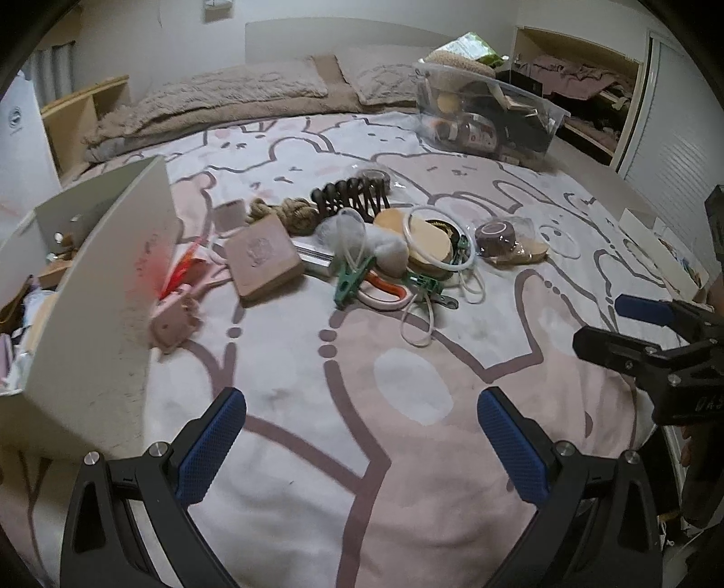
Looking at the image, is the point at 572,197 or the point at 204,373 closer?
the point at 204,373

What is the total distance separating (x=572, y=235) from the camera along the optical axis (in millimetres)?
352

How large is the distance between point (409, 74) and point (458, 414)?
1.041m

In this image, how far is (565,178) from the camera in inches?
20.99

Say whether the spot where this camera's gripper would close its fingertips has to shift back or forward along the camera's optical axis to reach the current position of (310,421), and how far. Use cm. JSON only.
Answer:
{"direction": "forward", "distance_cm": 3.8}

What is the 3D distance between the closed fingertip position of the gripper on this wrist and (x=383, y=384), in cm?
6.3

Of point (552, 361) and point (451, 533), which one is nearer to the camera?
point (451, 533)

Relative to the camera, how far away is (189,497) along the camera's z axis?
0.057 m

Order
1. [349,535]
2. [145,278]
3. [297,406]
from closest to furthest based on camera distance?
[349,535]
[297,406]
[145,278]

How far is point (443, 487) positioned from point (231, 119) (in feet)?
3.100

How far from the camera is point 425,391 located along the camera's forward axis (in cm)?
18.6

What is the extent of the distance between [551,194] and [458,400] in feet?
1.766

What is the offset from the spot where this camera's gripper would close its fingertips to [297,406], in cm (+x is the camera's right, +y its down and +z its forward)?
(-4.1, 2.9, 4.5)

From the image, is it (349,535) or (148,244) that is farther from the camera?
(148,244)

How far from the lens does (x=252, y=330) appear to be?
217 mm

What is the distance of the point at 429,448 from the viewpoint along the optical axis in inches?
6.20

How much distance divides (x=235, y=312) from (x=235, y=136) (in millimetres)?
555

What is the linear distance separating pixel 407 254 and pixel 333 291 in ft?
0.245

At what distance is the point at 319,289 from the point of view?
247mm

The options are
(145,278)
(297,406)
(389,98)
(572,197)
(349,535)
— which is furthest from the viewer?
(389,98)

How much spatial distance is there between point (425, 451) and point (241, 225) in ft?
0.972

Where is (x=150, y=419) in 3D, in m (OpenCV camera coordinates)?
(-0.156, 0.081, 0.154)

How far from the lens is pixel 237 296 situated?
239 mm

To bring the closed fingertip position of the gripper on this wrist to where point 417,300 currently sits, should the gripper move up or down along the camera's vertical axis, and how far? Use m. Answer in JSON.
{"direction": "up", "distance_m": 0.044}

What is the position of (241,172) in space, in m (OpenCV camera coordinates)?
(-0.209, -0.247, 0.418)

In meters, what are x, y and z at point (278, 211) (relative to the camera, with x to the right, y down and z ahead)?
(-0.086, -0.106, 0.276)

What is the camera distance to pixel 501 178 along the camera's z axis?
0.467 metres
